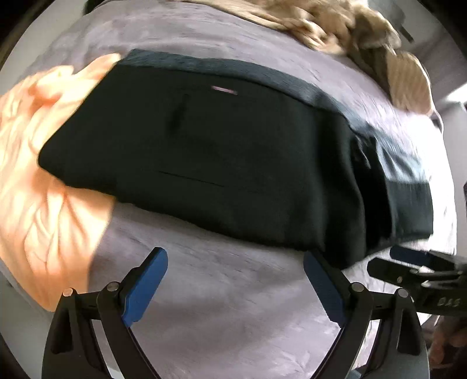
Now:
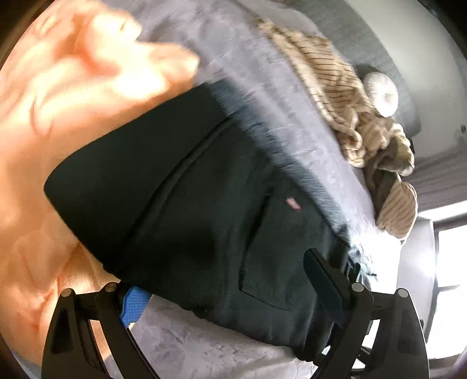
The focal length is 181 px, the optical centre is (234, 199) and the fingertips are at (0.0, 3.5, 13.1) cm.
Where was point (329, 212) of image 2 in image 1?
[282, 84]
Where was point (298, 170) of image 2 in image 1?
[216, 64]
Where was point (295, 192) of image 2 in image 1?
[223, 81]
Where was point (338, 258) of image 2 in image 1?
[330, 131]
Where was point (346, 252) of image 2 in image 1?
[343, 124]
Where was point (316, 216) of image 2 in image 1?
[266, 93]
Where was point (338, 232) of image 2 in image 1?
[315, 103]
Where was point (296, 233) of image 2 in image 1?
[239, 112]
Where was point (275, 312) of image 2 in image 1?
[240, 197]
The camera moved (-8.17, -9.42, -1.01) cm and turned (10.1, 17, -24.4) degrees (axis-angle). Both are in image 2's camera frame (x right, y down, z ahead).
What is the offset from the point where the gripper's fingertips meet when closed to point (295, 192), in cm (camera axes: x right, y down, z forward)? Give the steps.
In image 1: (223, 81)
Lens distortion: large, but it mostly cancels out here
Without the rotation = (223, 81) rotated by (-10.1, -17, 24.4) degrees = (213, 114)
Shift in x = 213 - 295 = -82 px
Pixels from centre = 213 - 234 = -21 px
Depth = (focal length * move right - pixels from centre * move ahead) / shift = (181 * (-8.17) - (-21) * (-1.01)) / (-82) = (-1478.77 - 21.21) / (-82) = -1499.98 / (-82) = 18.3 cm
Right of the camera ~ 6.4 cm
Down from the camera ~ -0.8 cm
From the fingertips = (right, down, depth) - fingertips = (6.4, -0.8, 18.3) - (0.0, 3.5, 13.1) = (6.4, -4.3, 5.2) cm
Between the fingers? no
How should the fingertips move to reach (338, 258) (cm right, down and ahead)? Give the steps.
In image 1: (330, 131)
Lens distortion: too large to triangulate
Depth by eye ~ 23.0 cm
Right of the camera ~ 15.6 cm
Down from the camera ~ 8.8 cm
From the fingertips = (right, down, depth) - fingertips = (15.6, 8.8, 23.0) - (0.0, 3.5, 13.1) = (15.6, 5.3, 9.9) cm
Between the fingers? no
